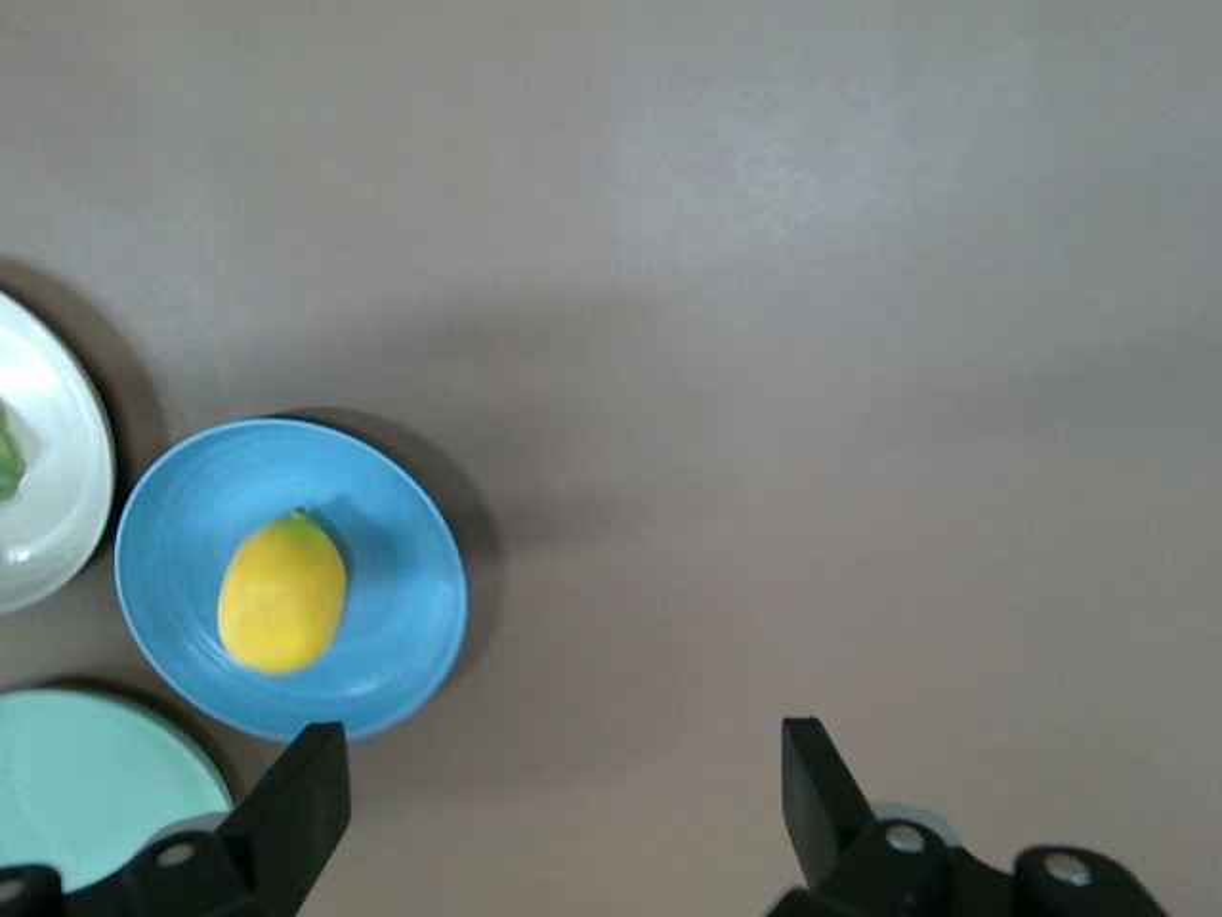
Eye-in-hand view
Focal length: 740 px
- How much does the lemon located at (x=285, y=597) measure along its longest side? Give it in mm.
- 86 mm
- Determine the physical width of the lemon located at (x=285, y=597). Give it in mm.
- 61 mm
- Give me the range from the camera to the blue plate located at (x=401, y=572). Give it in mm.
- 435 mm
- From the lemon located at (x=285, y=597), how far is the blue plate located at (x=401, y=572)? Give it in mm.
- 69 mm
